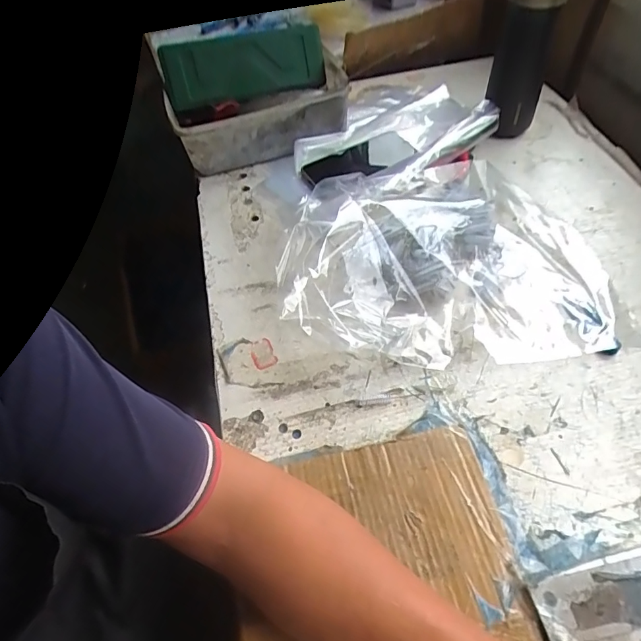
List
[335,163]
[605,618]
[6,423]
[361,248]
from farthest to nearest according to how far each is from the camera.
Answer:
[335,163] > [361,248] > [605,618] > [6,423]

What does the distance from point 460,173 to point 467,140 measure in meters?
0.11

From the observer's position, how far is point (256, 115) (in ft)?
2.12

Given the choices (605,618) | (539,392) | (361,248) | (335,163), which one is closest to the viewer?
(605,618)

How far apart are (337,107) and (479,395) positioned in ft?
1.51

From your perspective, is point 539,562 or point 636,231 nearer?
point 539,562

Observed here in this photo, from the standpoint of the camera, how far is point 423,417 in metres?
0.44

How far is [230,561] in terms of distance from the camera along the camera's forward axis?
0.32 metres

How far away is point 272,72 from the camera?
2.391ft

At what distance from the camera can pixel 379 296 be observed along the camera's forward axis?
18.94 inches

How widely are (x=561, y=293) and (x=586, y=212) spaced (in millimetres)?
154

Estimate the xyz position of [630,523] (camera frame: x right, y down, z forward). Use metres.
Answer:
(0.250, 0.164, 0.372)

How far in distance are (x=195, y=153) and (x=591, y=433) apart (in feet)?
1.94

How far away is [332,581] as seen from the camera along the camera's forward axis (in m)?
0.30

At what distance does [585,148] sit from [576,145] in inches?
0.61

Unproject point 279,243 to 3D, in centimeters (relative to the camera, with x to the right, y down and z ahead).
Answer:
(-5.3, -10.1, 59.8)

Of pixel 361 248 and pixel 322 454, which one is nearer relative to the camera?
pixel 322 454

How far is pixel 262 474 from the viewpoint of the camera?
340 millimetres

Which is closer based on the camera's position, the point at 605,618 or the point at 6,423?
the point at 6,423

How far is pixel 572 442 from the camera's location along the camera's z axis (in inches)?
16.37

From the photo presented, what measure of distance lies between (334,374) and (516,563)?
0.735 ft

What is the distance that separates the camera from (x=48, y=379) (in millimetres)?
260

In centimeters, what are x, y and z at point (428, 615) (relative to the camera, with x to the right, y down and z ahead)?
(6.8, 18.7, 29.1)
